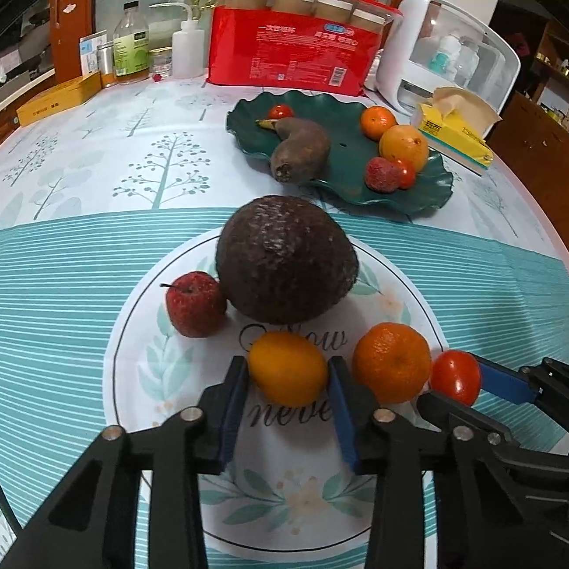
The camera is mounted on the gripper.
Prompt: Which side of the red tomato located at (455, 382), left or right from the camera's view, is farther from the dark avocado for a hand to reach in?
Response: right

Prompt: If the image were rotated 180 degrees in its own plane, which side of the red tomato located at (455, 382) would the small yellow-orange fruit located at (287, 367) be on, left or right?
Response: right

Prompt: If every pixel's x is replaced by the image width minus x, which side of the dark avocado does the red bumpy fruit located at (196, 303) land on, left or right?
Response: right

